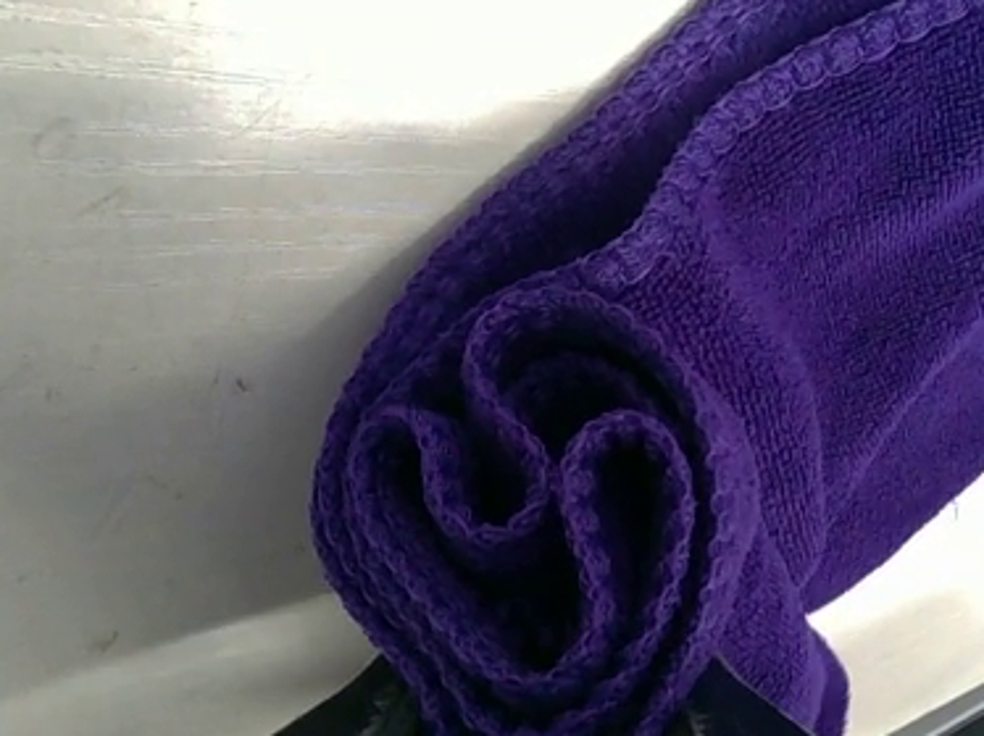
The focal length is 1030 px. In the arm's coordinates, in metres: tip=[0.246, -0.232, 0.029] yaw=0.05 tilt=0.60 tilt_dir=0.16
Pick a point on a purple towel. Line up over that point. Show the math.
Purple towel: at (901, 203)
Spot straight below the gripper: (491, 516)
Offset right in the picture ≈ 0.060 m
Offset up in the picture ≈ 0.044 m
Picture right, in the arm's axes = (cos(yaw), sin(yaw)) = (cos(0.05), sin(0.05)) = (0.999, 0.050)
Picture up, in the arm's axes = (-sin(yaw), cos(yaw)) = (-0.050, 0.999)
Move = offset right × picture right + offset up × picture up = 0.060 × (0.999, 0.050) + 0.044 × (-0.050, 0.999) = (0.058, 0.047) m
Target = tip + move = (0.246, -0.232) + (0.058, 0.047) = (0.304, -0.185) m
Length of the move = √(0.058² + 0.047²) = 0.075 m
Lined up before moving (within 0.02 m)? 0.075 ≥ 0.02, so no
